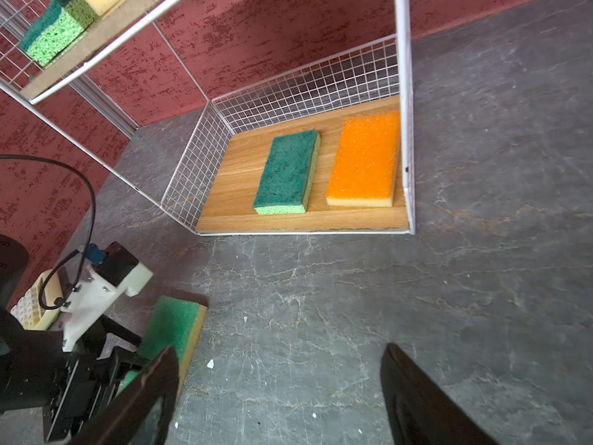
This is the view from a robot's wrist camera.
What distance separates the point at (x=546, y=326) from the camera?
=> Somewhere near 21 cm.
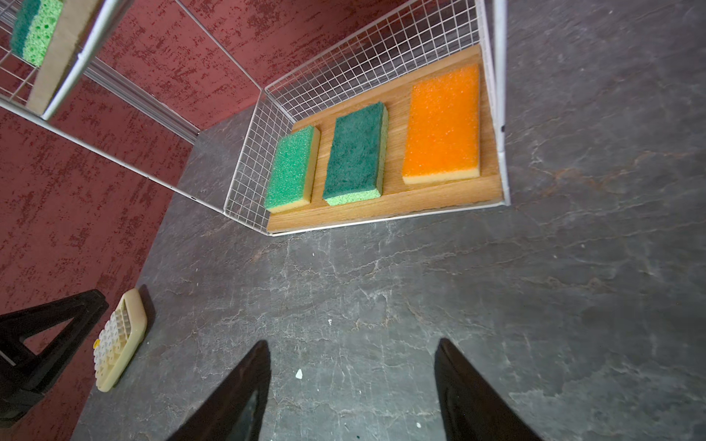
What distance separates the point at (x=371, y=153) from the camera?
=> Somewhere near 28 cm.
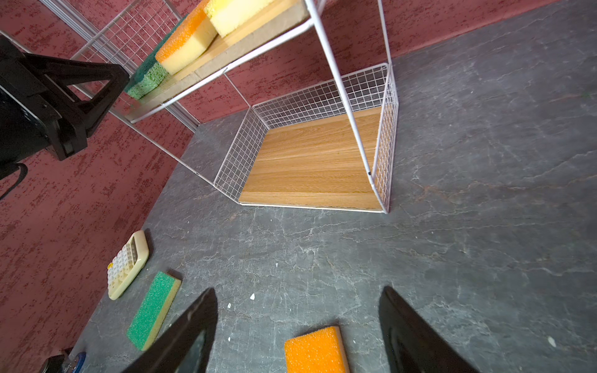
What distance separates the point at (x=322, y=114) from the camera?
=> Somewhere near 46 cm.
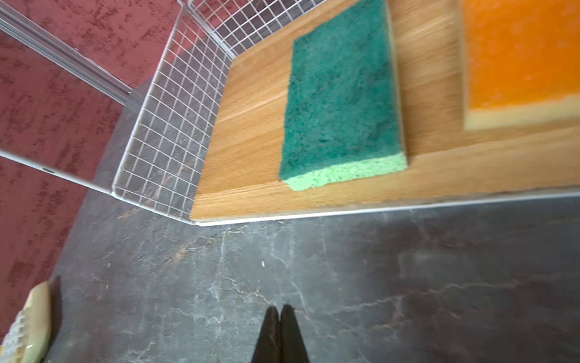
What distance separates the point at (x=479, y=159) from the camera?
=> Somewhere near 11 cm.
